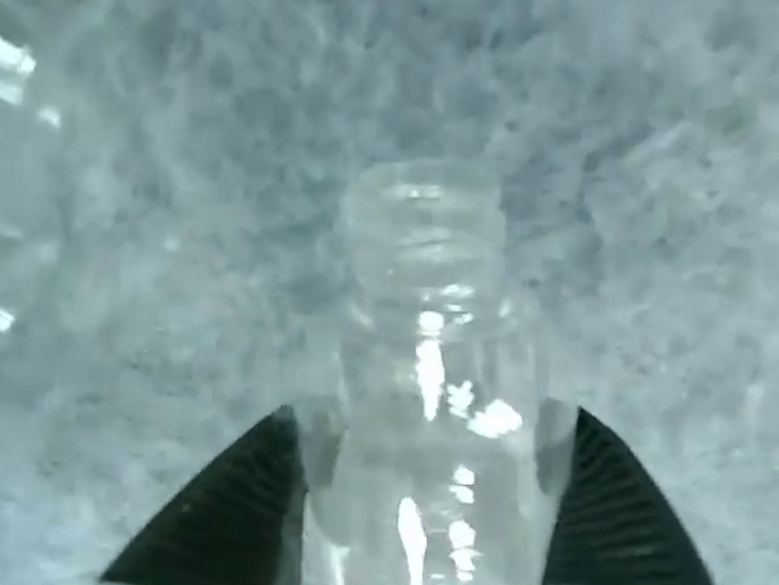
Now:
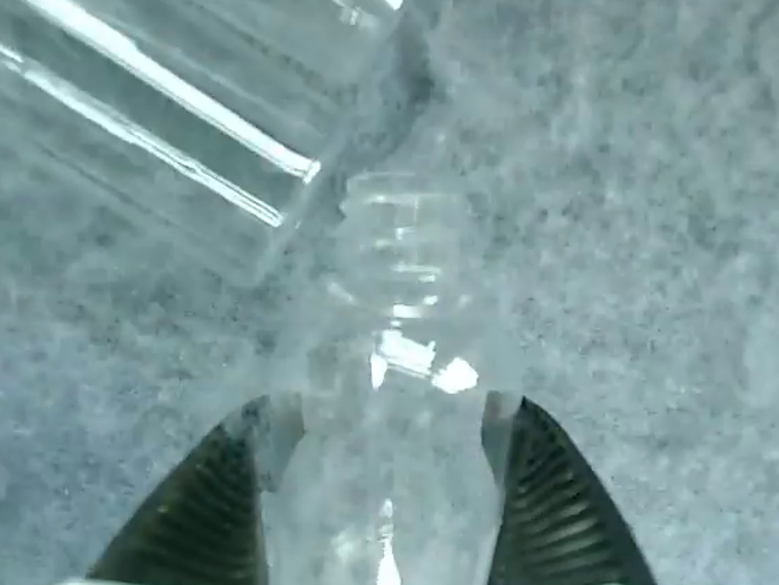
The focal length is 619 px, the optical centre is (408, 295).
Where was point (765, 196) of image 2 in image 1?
[578, 357]
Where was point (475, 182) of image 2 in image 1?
[232, 284]
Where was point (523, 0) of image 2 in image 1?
[289, 90]
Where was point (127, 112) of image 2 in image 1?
out of view
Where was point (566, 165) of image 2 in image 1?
[339, 285]
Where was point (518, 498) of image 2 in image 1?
on the gripper
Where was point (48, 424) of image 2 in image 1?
out of view
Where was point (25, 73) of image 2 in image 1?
out of view
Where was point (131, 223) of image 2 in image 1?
out of view
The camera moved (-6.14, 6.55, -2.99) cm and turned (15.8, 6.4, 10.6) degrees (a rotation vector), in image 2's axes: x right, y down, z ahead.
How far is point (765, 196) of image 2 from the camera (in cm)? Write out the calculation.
Match in image 1: (578, 357)
Lens distortion: small
Without the rotation = (578, 357) rotated by (-15.8, -6.4, -10.6) degrees = (538, 506)
Parallax in y = 506 - 196 = 310 px
Pixels from centre = 506 - 295 = 211 px
Depth = (focal length × move down - pixels from centre × move ahead) / parallax = (619 × 6.55 - 211 × (-2.99)) / 310 = (4054.45 - (-630.89)) / 310 = 4685.34 / 310 = 15.1 cm
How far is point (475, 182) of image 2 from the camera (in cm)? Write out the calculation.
Match in image 1: (232, 284)
Lens distortion: small
Without the rotation = (232, 284) rotated by (-15.8, -6.4, -10.6) degrees = (163, 504)
Parallax in y = 504 - 182 = 322 px
Pixels from centre = 504 - 295 = 209 px
Depth = (focal length × move down - pixels from centre × move ahead) / parallax = (619 × 6.55 - 209 × (-2.99)) / 322 = (4054.45 - (-624.91)) / 322 = 4679.36 / 322 = 14.5 cm
